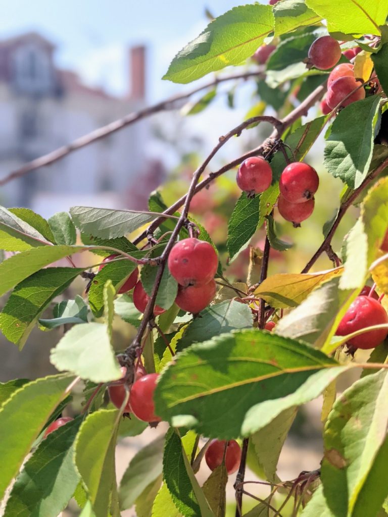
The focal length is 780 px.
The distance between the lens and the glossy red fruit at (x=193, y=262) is 31.8 cm.
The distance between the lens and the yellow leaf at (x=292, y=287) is 35.6 cm.
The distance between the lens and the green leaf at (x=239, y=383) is 28.8 cm.
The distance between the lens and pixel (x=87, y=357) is 28.0 cm.
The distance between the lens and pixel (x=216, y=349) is 28.9 cm.
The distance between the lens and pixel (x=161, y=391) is 28.9 cm.
